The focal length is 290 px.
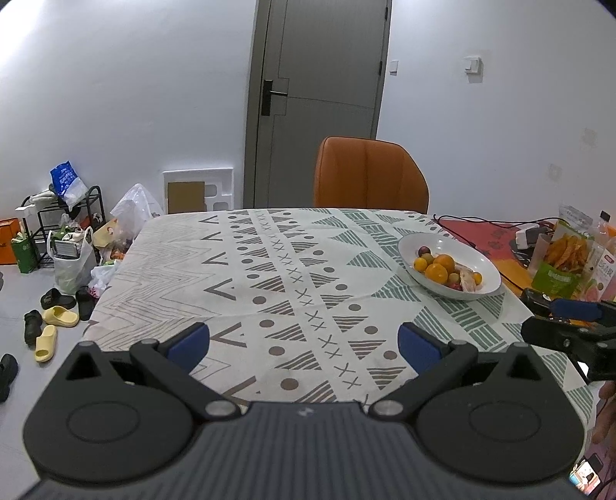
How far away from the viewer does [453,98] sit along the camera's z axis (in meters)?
1.100

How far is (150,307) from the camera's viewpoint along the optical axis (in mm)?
338

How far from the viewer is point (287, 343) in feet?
1.057

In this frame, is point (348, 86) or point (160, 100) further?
point (348, 86)

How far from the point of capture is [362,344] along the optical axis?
13.00 inches

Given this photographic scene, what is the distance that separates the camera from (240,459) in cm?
4.3

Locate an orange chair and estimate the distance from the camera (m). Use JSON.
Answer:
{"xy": [370, 173], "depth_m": 0.988}

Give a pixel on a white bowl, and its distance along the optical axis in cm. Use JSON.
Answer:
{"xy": [481, 262], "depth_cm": 48.8}

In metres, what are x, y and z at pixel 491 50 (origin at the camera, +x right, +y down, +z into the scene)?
(0.800, -0.890, 0.786)

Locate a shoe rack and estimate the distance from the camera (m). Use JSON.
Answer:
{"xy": [66, 215], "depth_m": 1.345}

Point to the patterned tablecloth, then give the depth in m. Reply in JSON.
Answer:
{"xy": [270, 277], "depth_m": 0.423}

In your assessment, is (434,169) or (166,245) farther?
(434,169)

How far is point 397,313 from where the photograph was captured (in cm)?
38.5

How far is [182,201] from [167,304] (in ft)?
4.991

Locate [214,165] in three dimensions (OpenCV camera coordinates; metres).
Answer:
(-0.572, -0.576, 1.690)

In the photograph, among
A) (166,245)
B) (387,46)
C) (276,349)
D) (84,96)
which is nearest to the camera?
(276,349)

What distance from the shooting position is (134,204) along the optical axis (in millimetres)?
1441

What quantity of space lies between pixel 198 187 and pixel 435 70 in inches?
61.41

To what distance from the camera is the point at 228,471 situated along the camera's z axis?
0.040 metres

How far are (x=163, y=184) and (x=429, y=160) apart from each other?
5.211 ft

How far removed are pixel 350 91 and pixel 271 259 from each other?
64.98 inches
